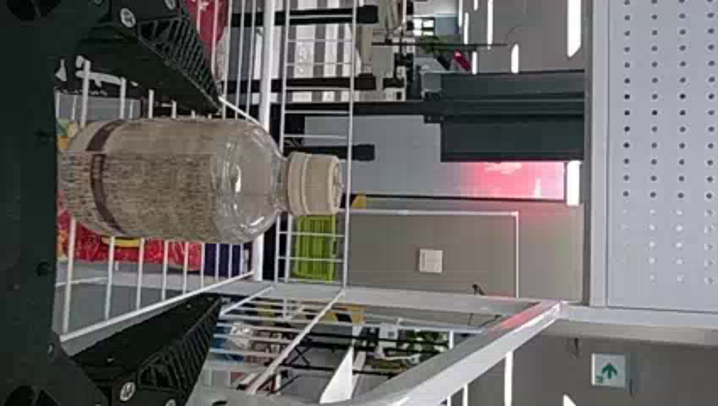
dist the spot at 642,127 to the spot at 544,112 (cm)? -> 99 cm
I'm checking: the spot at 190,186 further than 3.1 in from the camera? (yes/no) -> yes
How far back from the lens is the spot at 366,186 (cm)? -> 212 cm
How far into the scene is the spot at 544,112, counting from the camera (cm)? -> 126 cm
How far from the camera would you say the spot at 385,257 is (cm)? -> 205 cm
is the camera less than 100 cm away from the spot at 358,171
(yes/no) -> no
